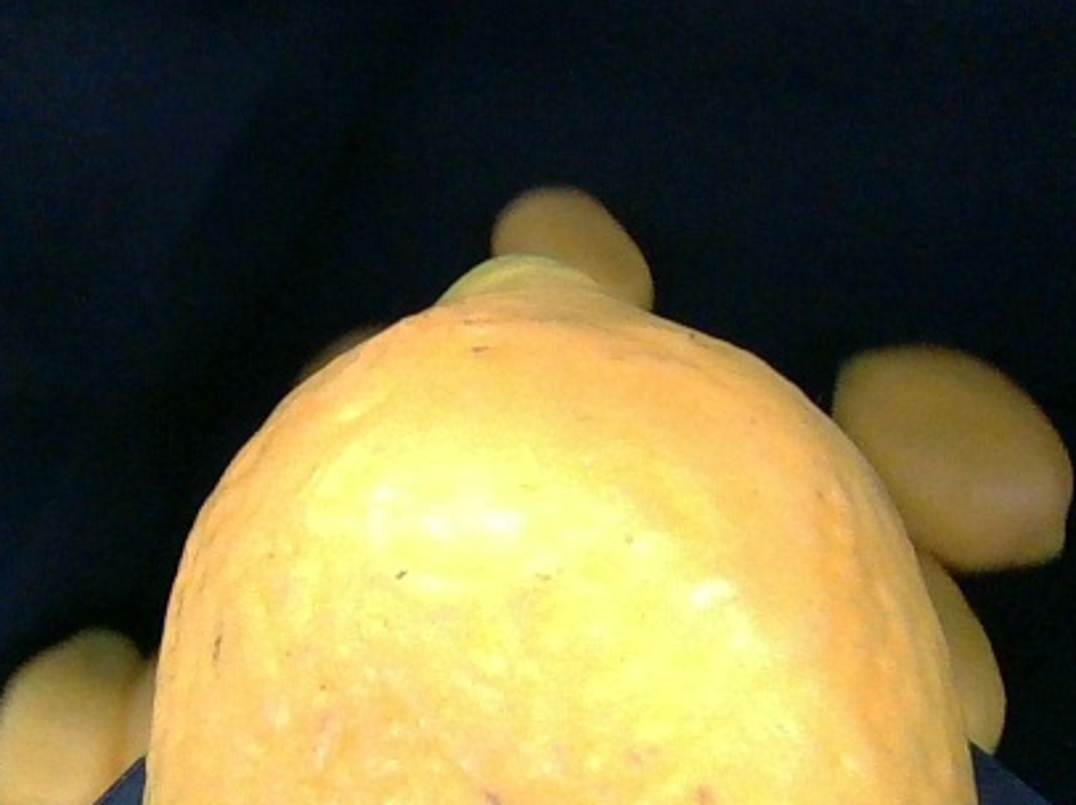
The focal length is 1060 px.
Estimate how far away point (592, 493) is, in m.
0.063
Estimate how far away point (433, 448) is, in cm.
6.4
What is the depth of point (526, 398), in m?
0.065
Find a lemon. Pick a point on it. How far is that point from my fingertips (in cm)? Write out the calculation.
Where the fingertips would meet: at (555, 726), depth ≈ 10.0 cm
Lemon: at (563, 689), depth ≈ 6.1 cm
Forward = object depth − fingertip depth = 6.1 − 10.0 = -3.9 cm
Right of the fingertips ≈ -0.3 cm
Down from the fingertips ≈ -1.1 cm
Distance = √(forward² + right² + down²) = √((-3.9)² + (-0.3)² + (-1.1)²) = 4.1 cm
